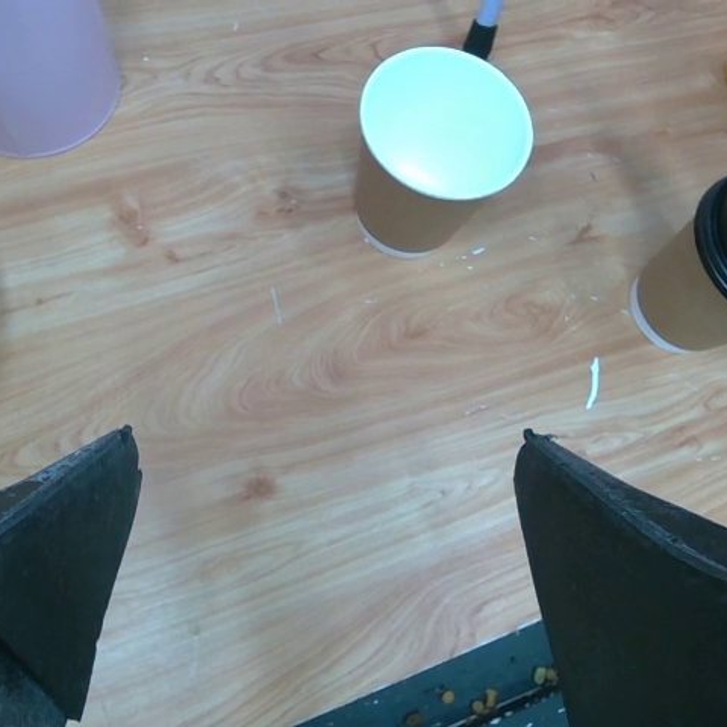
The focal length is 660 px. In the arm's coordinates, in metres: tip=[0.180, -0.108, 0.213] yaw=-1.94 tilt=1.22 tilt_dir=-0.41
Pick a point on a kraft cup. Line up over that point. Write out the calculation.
Kraft cup: at (447, 127)
Where the gripper would land: (277, 528)
Gap right in the image ≈ 0.071 m
Gap up in the image ≈ 0.186 m
Image right, in the arm's axes = (cos(yaw), sin(yaw)) = (cos(-1.94), sin(-1.94)) = (-0.361, -0.933)
Image up, in the arm's axes = (-sin(yaw), cos(yaw)) = (0.933, -0.361)
Move = gap right × image right + gap up × image up = 0.071 × (-0.361, -0.933) + 0.186 × (0.933, -0.361) = (0.148, -0.133) m
New position = tip + move = (0.180, -0.108) + (0.148, -0.133) = (0.328, -0.241) m
Length of the move = √(0.148² + (-0.133)²) = 0.199 m
Lined up before moving (within 0.02 m)? 0.199 ≥ 0.02, so no
